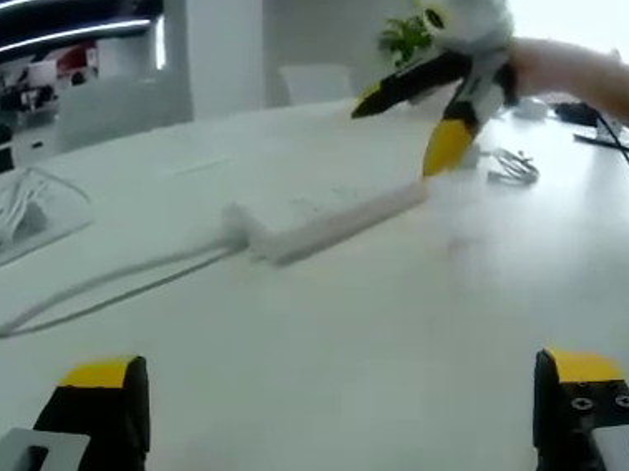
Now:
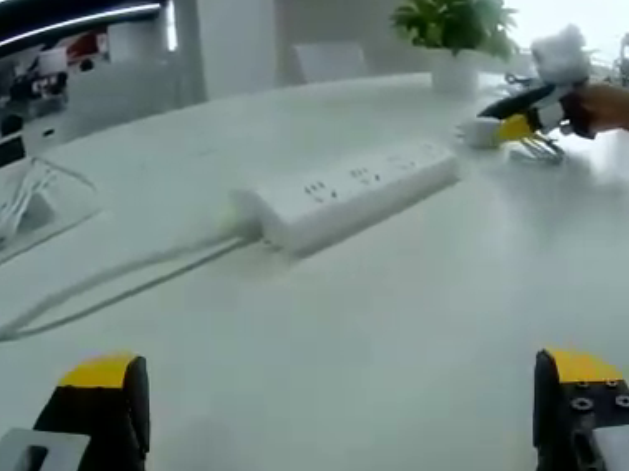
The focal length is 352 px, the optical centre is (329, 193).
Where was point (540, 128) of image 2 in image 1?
moved
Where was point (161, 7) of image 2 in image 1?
[151, 23]
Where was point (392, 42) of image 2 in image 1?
[376, 65]
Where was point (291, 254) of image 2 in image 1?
[275, 262]
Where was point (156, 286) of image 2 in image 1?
[149, 289]
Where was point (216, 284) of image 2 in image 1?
[206, 289]
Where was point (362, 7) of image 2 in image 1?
[349, 29]
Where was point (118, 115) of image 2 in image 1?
[107, 130]
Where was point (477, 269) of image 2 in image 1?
[452, 277]
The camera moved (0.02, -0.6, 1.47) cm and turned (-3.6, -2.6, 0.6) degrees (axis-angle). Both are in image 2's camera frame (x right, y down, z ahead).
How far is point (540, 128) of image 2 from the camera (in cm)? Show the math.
In image 1: it moved, so can't triangulate
Depth: about 37.7 cm
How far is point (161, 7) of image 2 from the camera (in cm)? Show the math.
In image 1: (151, 23)
Lens distortion: too large to triangulate
Depth: about 334.7 cm
